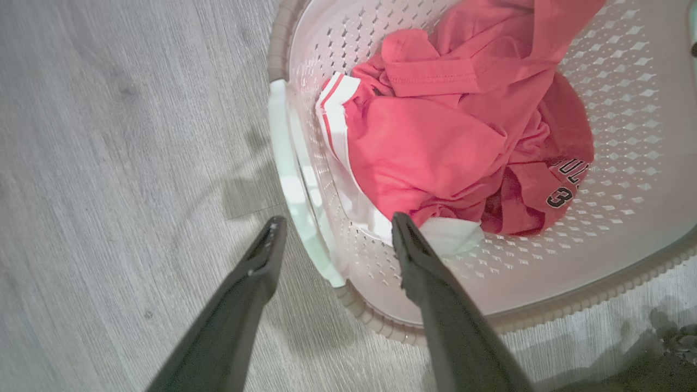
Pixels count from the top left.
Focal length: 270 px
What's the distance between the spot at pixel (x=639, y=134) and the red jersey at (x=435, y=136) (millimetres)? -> Straight line: 169 millimetres.
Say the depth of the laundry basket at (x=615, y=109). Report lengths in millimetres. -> I'd estimate 224 millimetres.
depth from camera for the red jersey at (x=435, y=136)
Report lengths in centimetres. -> The depth is 22.5 centimetres.
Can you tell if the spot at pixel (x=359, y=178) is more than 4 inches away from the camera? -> yes
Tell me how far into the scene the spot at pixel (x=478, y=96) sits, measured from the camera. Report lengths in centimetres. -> About 22.9 centimetres.
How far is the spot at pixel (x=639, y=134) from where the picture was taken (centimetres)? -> Its depth is about 20.9 centimetres.
